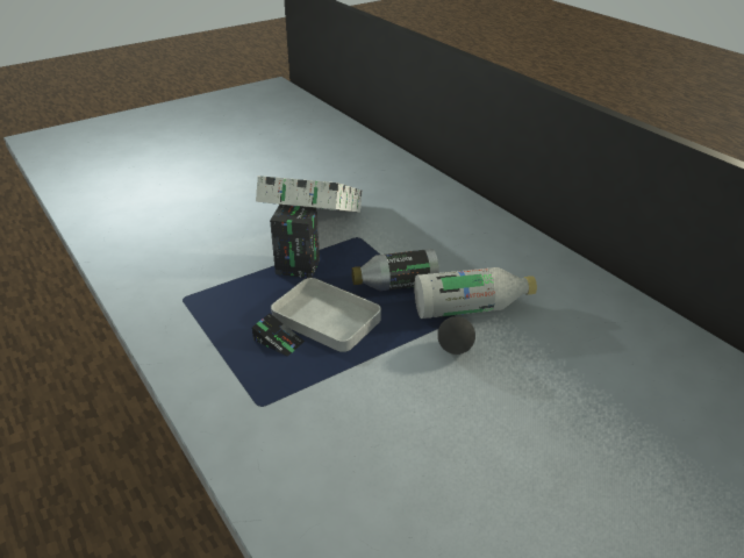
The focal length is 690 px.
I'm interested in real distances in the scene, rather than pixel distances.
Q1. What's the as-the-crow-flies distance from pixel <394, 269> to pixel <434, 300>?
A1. approx. 10.2 centimetres

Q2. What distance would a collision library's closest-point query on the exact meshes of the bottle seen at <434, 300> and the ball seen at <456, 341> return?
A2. approx. 3.1 centimetres

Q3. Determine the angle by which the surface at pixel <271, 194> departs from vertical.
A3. approx. 31 deg

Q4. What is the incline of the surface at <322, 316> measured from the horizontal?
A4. approx. 0 deg

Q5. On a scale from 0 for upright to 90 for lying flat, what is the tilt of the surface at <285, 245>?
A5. approx. 0 deg

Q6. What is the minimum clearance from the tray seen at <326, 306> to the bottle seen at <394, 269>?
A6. approx. 2.1 centimetres

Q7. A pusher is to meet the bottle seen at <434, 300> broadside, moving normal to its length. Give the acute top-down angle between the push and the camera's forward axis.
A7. approx. 10 deg

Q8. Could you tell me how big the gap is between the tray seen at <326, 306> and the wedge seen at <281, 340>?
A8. approx. 1.1 centimetres

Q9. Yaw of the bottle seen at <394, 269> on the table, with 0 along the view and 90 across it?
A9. approx. 78 deg

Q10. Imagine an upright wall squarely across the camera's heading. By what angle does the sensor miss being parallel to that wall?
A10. approx. 36 deg

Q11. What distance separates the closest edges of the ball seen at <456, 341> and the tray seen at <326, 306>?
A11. approx. 10.4 centimetres

